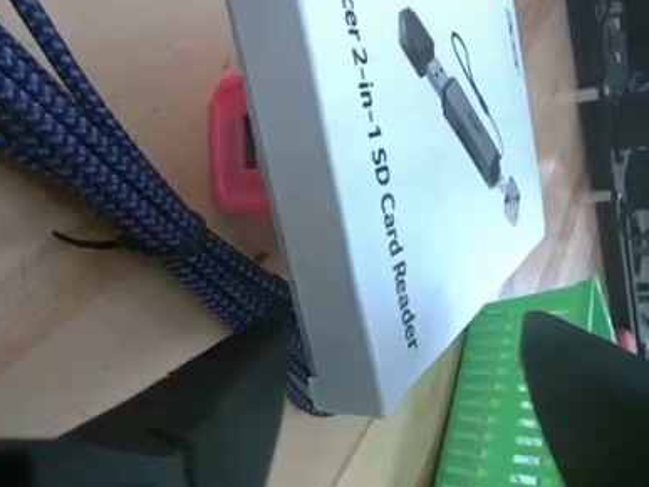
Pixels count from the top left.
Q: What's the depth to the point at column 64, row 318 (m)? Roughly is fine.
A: 0.10
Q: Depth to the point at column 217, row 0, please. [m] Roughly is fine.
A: 0.13
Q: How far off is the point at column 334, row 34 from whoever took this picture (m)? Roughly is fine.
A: 0.09
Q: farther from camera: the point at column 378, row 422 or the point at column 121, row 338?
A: point at column 378, row 422
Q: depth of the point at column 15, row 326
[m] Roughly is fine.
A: 0.10
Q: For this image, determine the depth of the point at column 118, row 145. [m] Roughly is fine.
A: 0.09
